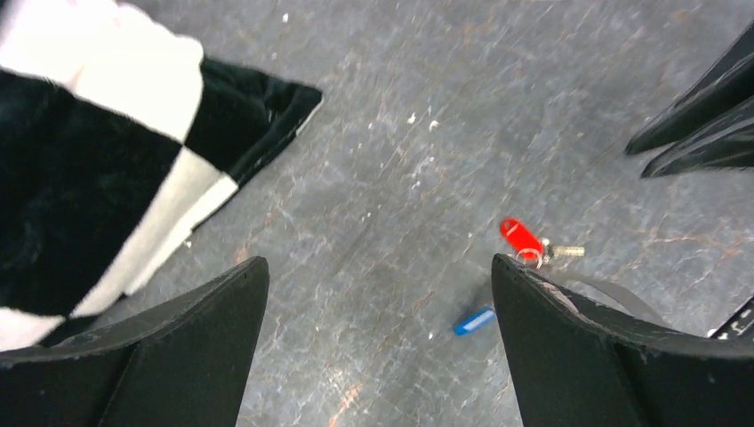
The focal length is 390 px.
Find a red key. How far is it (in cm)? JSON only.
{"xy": [525, 242], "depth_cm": 38.3}
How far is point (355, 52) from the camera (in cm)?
44.4
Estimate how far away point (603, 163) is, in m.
0.405
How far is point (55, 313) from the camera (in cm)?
28.2
